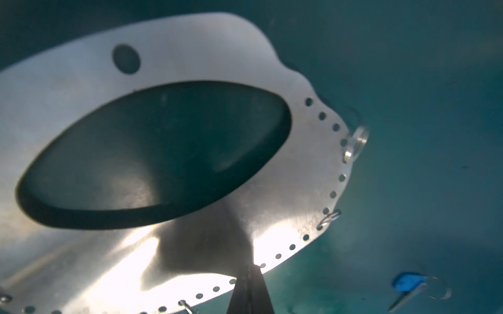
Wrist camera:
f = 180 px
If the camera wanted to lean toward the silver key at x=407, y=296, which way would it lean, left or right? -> Right.
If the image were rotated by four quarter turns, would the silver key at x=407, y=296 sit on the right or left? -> Right.
